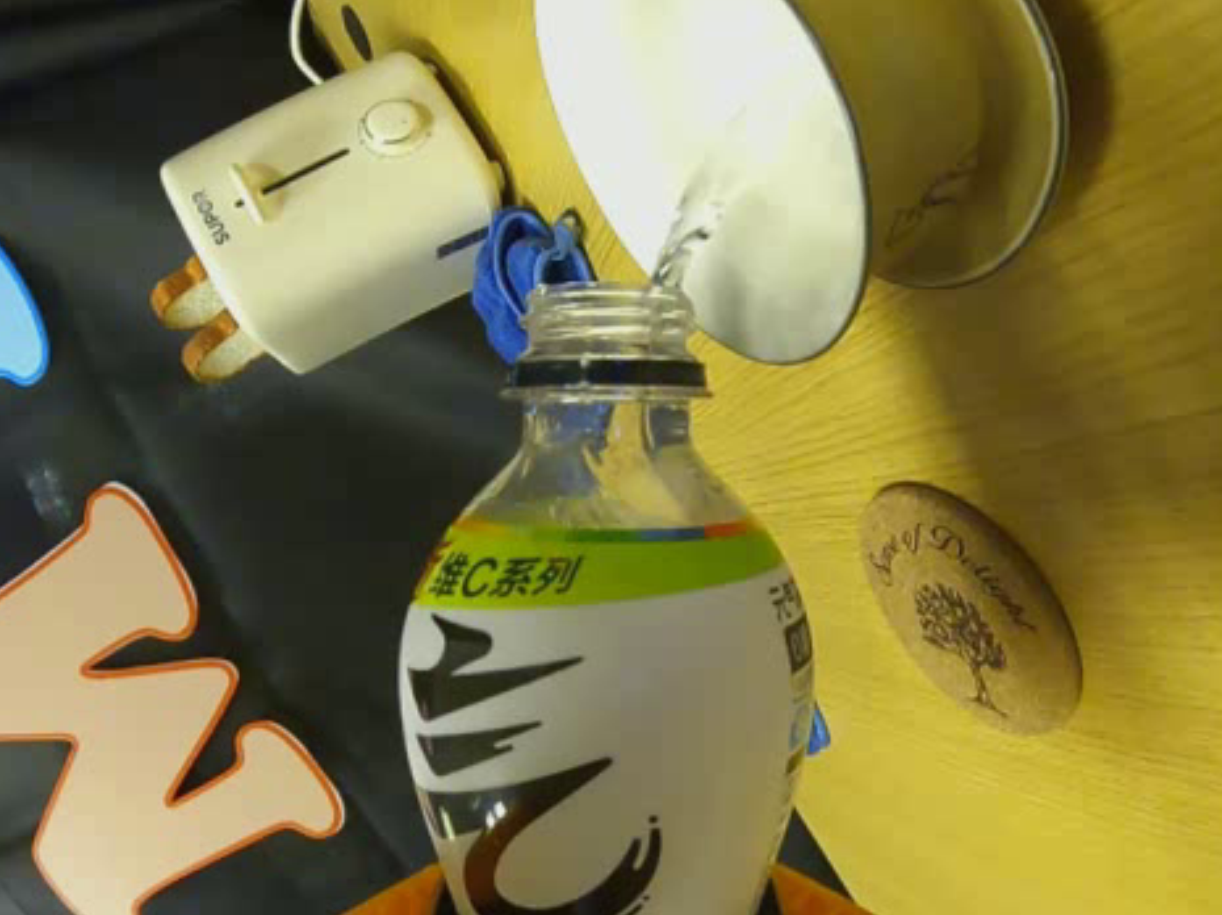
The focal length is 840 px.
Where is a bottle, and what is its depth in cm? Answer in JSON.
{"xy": [603, 642], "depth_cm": 9.2}
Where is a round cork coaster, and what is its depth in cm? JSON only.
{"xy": [989, 577], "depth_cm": 19.8}
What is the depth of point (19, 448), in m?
0.596
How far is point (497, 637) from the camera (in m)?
0.095
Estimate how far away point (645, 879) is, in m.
0.094
